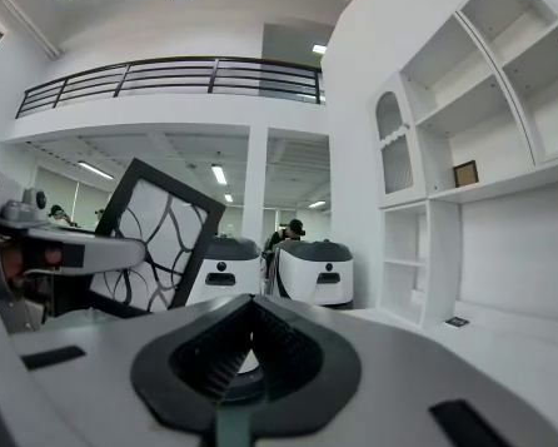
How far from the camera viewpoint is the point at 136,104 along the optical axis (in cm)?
173.3

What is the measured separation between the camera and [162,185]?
0.546ft

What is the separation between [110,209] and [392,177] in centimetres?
100.0

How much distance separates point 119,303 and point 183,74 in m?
3.08

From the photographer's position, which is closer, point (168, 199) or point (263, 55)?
point (168, 199)

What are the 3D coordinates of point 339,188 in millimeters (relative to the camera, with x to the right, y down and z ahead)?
(626, -351, 1893)

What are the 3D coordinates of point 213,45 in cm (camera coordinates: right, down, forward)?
(-97.8, -284.4, 215.3)

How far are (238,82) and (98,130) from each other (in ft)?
7.17

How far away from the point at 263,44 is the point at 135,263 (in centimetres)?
416.1

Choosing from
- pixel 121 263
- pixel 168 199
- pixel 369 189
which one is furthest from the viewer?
pixel 369 189

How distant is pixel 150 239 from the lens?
16.3 cm

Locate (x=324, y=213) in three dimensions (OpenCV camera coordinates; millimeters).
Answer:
(1227, -260, 5047)

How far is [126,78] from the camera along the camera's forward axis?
183.2cm

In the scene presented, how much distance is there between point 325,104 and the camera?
2.22 meters

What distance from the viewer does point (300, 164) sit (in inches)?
135.97

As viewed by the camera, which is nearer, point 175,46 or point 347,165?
point 347,165

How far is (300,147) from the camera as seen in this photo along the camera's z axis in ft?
9.10

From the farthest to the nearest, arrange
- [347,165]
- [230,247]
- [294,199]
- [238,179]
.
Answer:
[294,199] → [238,179] → [347,165] → [230,247]

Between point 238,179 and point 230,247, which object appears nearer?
point 230,247

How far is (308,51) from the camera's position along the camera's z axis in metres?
2.82

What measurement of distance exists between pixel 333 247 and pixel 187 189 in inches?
48.44

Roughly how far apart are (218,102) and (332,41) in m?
1.71

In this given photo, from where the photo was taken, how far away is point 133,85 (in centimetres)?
185.7
